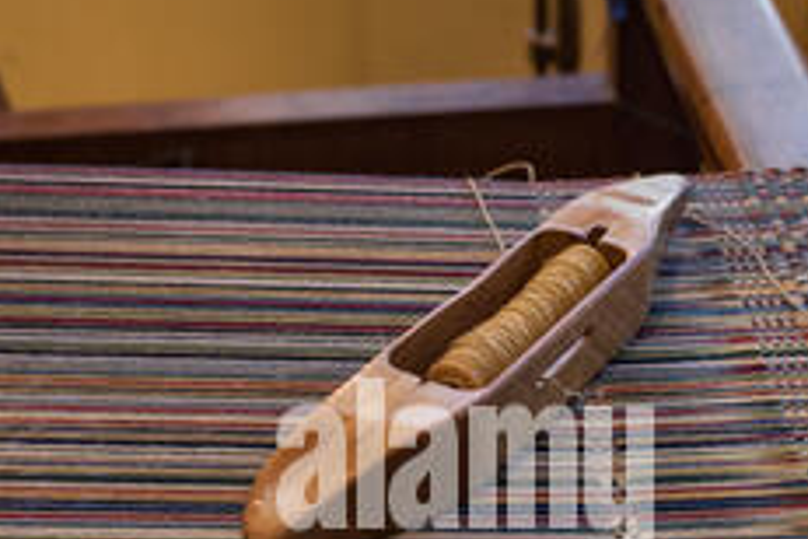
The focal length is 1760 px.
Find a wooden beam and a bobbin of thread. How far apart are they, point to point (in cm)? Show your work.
Wooden beam: at (725, 36), depth ≈ 98.3 cm
Bobbin of thread: at (522, 320), depth ≈ 76.9 cm
Offset in the image plane ≈ 21.8 cm
Depth offset = 98.3 − 76.9 = 21.4 cm
Total distance = √(offset in the image plane² + depth offset²) = √(21.8² + 21.4²) = 30.5 cm
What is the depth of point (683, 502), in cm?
73.6
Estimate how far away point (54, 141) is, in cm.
114.2
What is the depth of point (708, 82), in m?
0.955
